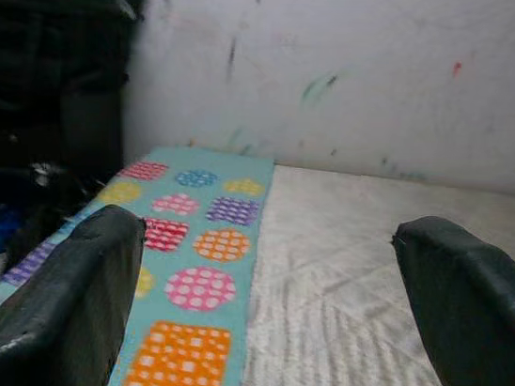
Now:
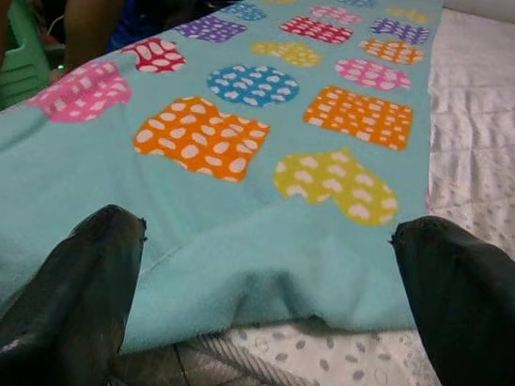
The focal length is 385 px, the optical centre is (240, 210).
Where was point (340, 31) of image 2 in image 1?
[178, 228]
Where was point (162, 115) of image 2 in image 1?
out of view
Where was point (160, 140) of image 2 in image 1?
out of view
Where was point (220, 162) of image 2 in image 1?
out of view
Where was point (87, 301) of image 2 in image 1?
on the gripper
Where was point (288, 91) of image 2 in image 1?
hidden
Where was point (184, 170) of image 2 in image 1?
out of view
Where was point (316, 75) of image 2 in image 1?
[145, 308]
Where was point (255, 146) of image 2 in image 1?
out of view
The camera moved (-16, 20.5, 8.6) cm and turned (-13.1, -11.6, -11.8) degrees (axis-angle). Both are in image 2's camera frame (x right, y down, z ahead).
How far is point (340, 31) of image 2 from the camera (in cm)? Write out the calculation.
Match in image 1: (178, 228)
Lens distortion: small
Without the rotation = (178, 228) rotated by (13.1, 11.6, 11.8) degrees = (263, 135)
Parallax in y = 135 - 31 = 104 px
Pixels from centre = 135 - 210 = -75 px
Depth = (focal length · move down - pixels from centre · move ahead) / parallax = (385 · 20.5 - (-75) · 8.6) / 104 = (7892.5 - (-645)) / 104 = 8537.5 / 104 = 82.1 cm
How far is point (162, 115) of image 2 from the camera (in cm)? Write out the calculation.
Match in image 1: out of view, so can't triangulate
Estimated depth ≈ 44.9 cm
